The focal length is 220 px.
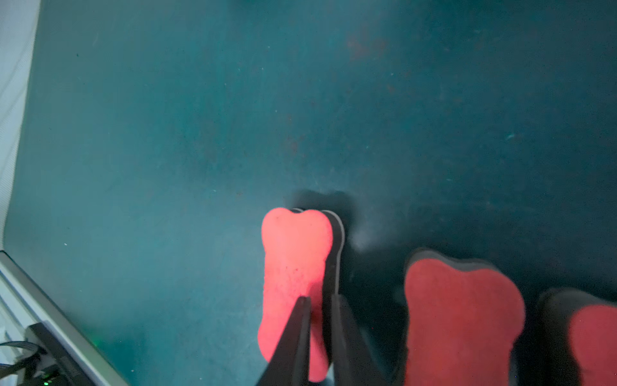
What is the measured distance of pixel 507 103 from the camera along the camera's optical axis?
91 millimetres

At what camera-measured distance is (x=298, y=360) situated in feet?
0.211

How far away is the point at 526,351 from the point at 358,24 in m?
0.159

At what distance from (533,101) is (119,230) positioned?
0.982 feet

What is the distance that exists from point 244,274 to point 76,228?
23.3 cm

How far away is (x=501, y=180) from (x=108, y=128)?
32.2 cm

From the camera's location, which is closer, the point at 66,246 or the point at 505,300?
the point at 505,300

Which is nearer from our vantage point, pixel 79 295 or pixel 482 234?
pixel 482 234

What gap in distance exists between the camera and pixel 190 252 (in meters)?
0.159

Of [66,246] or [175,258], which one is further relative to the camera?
[66,246]

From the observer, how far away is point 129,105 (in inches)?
8.24

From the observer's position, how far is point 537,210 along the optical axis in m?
0.084

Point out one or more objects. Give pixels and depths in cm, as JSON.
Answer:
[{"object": "red eraser", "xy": [293, 267], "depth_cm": 9.8}]

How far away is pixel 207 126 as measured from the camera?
16.4cm

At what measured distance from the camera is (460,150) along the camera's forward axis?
0.096 meters

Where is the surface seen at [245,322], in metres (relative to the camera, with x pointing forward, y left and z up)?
(0.135, 0.041, -0.077)

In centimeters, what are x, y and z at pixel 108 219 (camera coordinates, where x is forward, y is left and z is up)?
(20.9, 19.6, -2.6)

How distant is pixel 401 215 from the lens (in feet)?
0.341
